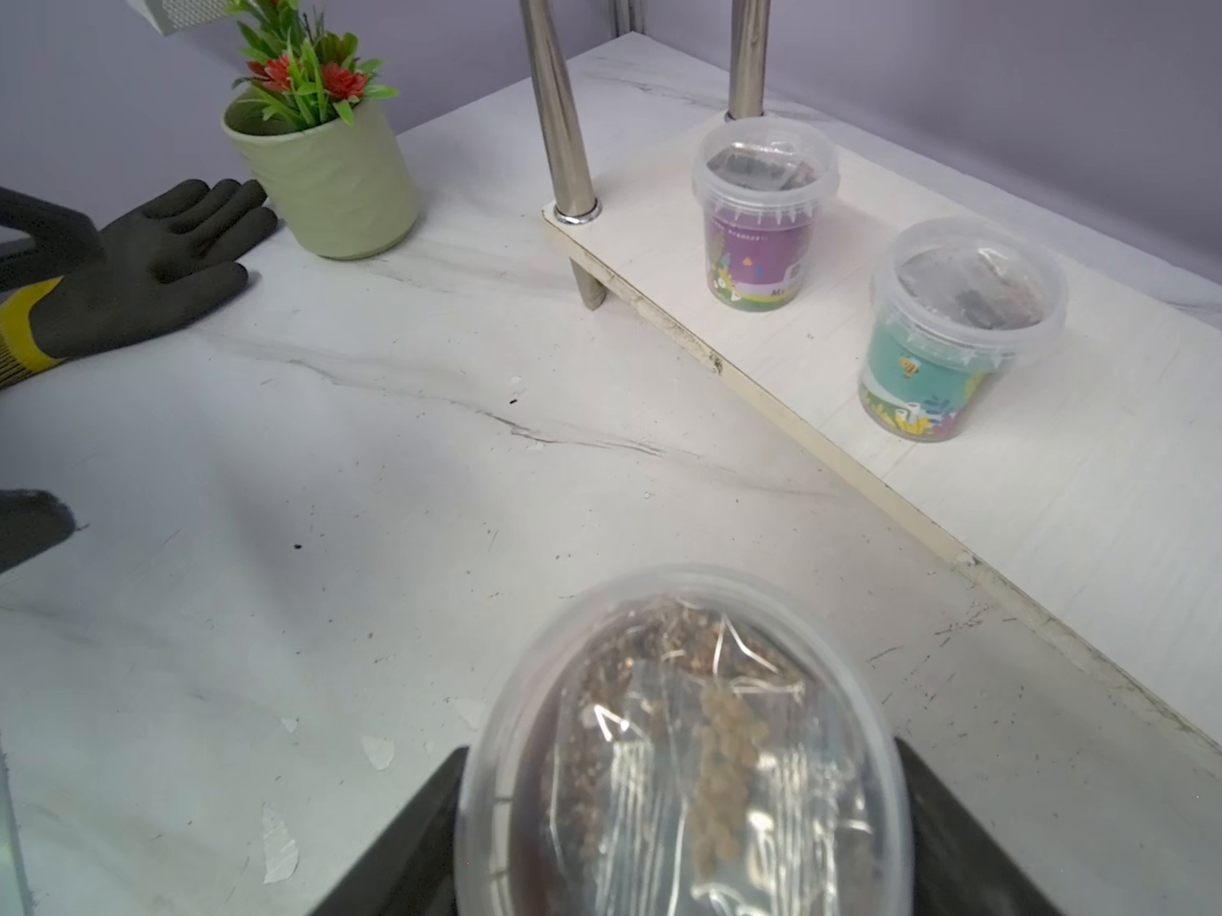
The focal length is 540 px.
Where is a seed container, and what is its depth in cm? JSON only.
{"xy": [683, 760], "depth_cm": 8.6}
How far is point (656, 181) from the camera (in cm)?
36.0
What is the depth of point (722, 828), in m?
0.080
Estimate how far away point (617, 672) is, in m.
0.093
